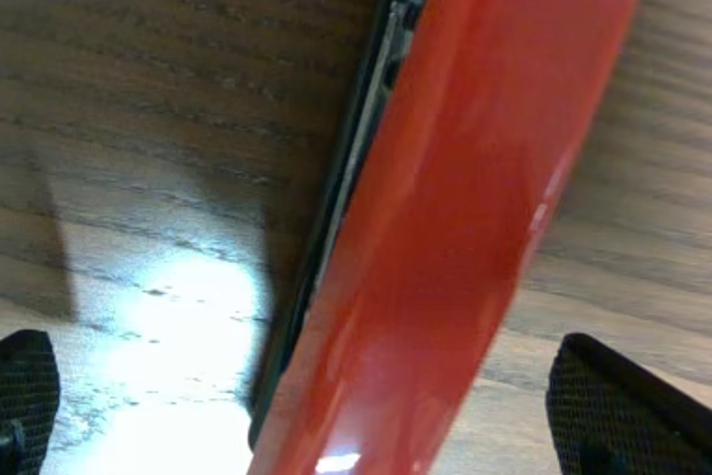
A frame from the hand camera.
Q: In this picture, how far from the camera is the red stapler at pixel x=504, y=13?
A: 58 mm
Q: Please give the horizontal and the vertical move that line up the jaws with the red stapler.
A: right by 21 mm; up by 59 mm
